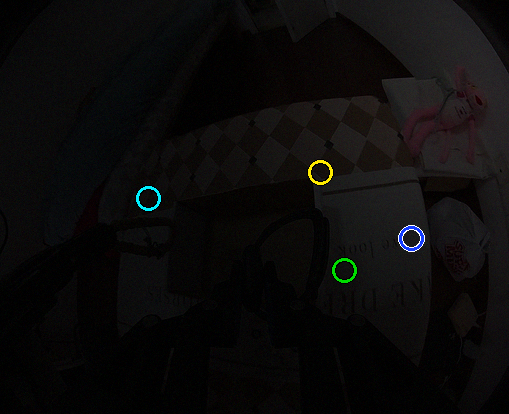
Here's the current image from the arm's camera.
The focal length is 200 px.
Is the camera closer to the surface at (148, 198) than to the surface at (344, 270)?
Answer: no
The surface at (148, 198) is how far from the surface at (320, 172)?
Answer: 35.6 cm
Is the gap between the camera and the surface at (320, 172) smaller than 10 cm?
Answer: no
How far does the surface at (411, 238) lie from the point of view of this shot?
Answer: 18.0 cm
